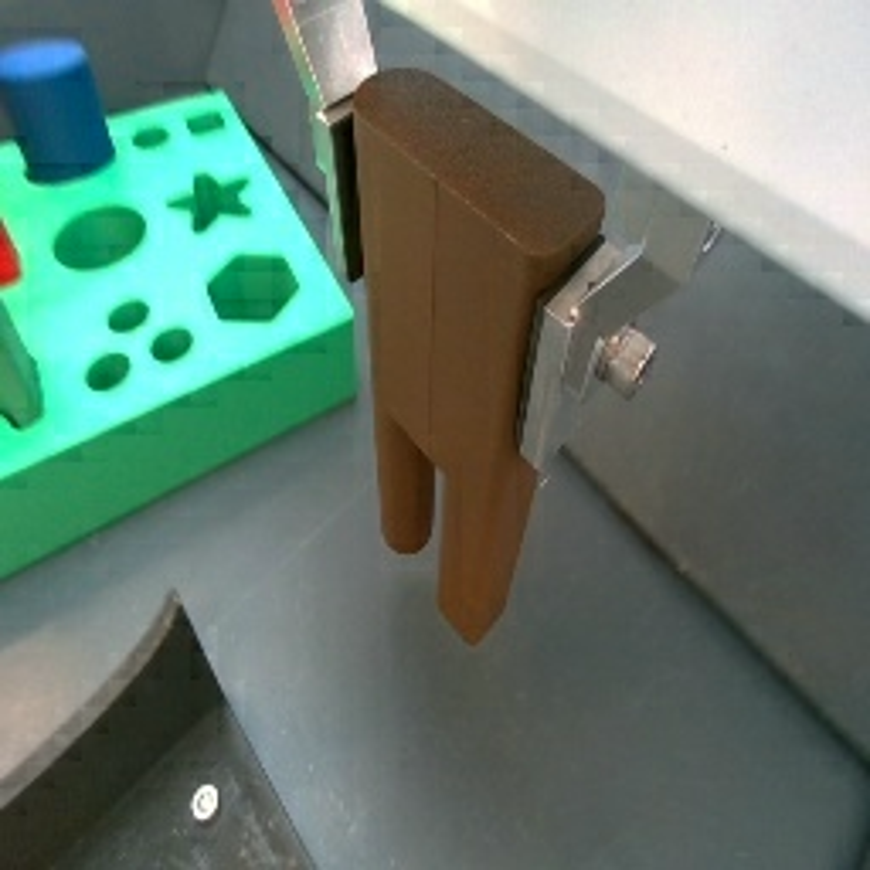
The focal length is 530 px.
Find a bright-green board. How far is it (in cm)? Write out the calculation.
Location: (178, 314)
Endpoints: (46, 189), (192, 473)
Size in the image = sqrt((192 - 46)^2 + (473 - 189)^2) = 319 px
Actual size ≈ 18.1 cm
Distance = focal length * actual size / size in the image = 530 * 18.1 / 319 = 30.1 cm
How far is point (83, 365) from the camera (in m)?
0.266
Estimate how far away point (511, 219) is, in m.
0.105
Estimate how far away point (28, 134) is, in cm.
32.4
